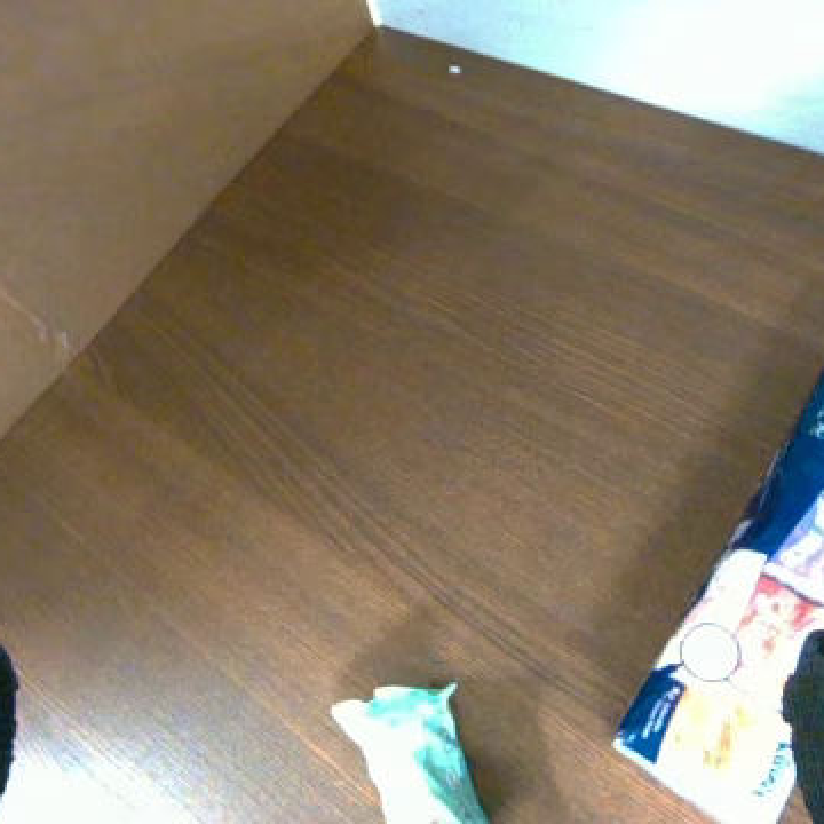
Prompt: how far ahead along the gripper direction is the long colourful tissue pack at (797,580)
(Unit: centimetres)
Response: 21.4

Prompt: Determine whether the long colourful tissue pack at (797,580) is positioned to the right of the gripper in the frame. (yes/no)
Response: Yes

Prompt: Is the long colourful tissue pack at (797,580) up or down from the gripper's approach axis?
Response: down

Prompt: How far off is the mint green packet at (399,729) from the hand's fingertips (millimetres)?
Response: 307

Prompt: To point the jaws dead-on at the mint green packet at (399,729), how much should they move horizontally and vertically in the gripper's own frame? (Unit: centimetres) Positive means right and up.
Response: (-1.5, -23.6)

